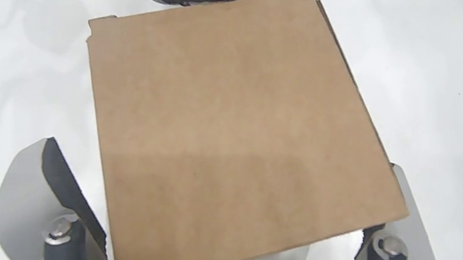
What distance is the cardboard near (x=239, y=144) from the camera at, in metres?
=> ~0.086m
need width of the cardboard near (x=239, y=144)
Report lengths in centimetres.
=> ~8.1cm
